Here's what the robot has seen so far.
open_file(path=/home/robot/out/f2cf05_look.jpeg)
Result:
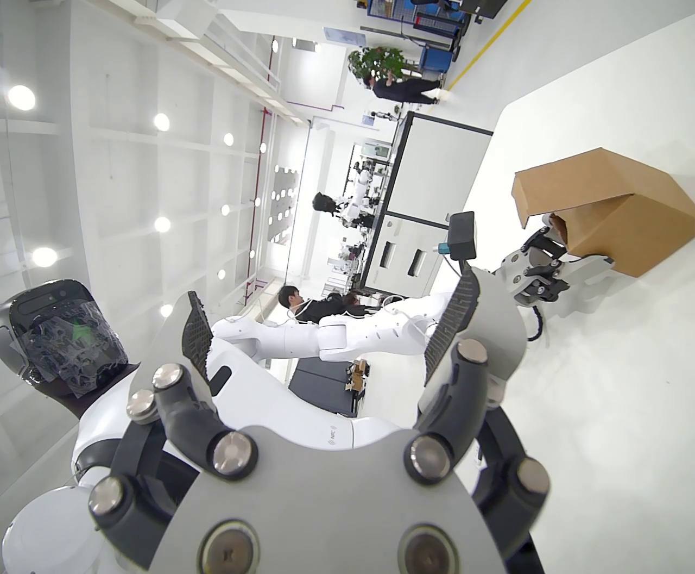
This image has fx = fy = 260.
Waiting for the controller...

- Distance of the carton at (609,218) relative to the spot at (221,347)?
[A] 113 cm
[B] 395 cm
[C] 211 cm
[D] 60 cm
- [D]
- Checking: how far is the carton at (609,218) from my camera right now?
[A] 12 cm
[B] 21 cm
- [B]
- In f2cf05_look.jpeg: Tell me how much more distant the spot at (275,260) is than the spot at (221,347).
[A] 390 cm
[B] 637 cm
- [B]
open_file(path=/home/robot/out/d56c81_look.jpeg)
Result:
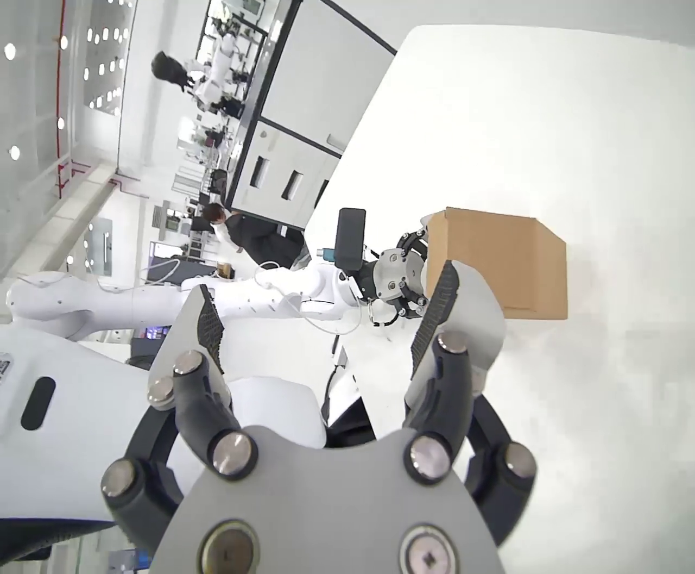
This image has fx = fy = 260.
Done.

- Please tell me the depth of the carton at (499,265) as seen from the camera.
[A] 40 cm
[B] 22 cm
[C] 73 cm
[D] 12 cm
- [B]
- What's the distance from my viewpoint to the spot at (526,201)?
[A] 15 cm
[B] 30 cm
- [B]
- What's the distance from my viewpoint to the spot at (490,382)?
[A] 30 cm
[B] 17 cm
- [A]
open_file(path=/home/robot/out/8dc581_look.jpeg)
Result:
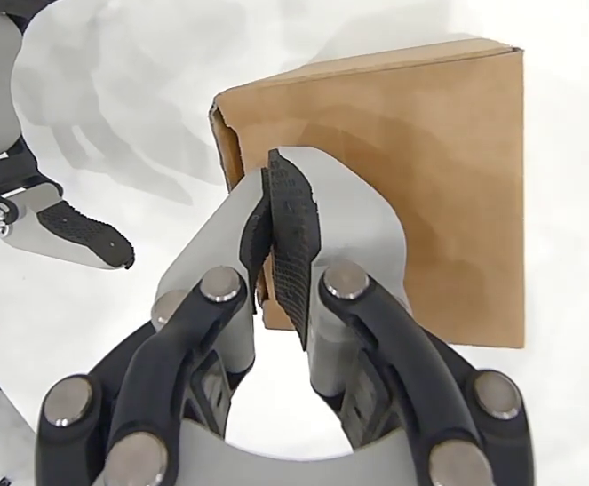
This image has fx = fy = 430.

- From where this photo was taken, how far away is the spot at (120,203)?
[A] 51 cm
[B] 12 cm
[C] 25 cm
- [C]
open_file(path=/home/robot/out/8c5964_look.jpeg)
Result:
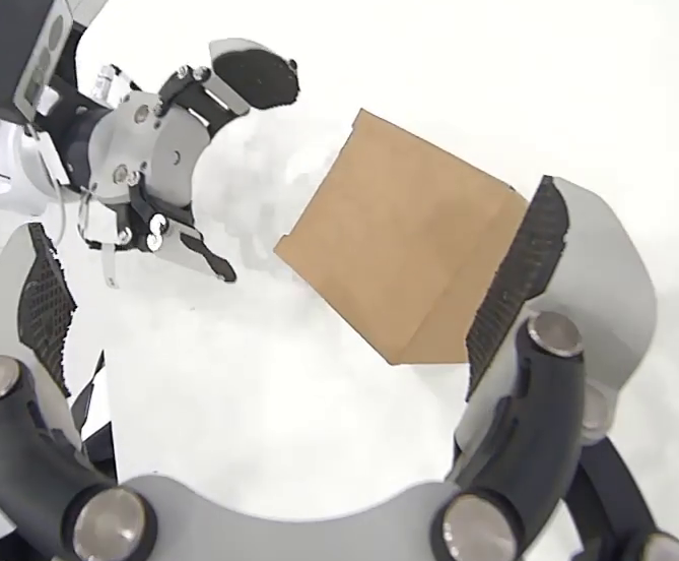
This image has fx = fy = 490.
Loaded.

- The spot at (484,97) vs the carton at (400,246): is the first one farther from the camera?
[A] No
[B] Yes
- [B]
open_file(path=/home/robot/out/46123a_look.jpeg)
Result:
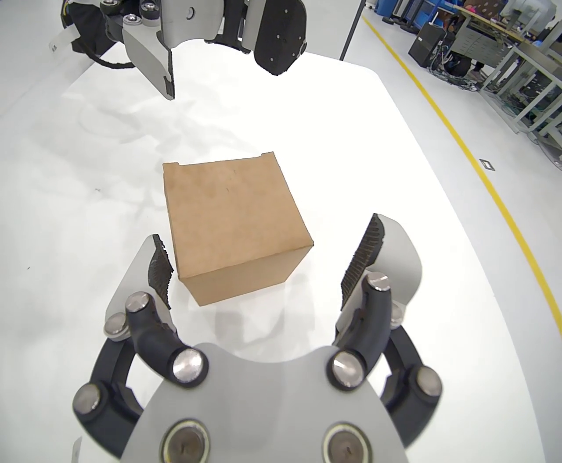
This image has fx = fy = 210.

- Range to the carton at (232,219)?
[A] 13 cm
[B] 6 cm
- [A]
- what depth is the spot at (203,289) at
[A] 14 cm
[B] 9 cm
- [A]
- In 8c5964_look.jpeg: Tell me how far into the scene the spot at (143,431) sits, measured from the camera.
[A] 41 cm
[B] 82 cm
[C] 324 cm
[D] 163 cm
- [A]
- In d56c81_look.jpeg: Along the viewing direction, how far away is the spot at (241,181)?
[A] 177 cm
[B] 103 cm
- [B]
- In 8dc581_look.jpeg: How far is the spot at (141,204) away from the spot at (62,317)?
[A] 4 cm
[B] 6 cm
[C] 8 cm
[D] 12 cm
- [D]
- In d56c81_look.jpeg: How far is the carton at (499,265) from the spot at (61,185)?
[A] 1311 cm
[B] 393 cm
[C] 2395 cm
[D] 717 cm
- [D]
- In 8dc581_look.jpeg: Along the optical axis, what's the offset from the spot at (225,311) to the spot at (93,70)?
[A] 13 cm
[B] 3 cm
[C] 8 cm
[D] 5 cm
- [A]
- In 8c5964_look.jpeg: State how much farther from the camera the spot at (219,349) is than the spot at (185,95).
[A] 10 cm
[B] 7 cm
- [A]
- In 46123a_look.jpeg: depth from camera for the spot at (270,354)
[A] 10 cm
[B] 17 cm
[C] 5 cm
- [B]
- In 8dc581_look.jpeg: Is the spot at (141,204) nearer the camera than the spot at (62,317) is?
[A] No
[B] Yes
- [B]
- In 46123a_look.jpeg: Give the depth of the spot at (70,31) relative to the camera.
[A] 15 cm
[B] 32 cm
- [A]
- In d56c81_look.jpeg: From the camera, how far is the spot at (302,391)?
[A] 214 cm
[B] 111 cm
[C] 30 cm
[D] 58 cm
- [D]
